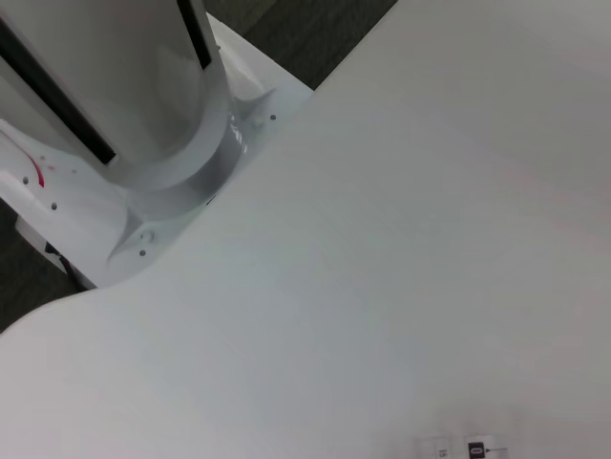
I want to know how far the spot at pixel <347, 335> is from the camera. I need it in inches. About 8.4 inches
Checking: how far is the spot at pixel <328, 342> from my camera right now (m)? About 0.213 meters
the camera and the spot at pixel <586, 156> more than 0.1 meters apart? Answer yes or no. Yes
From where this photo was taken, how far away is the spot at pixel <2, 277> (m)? About 1.056 meters
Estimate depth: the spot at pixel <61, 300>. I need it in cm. About 22.2 centimeters
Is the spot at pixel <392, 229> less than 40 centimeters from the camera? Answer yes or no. Yes
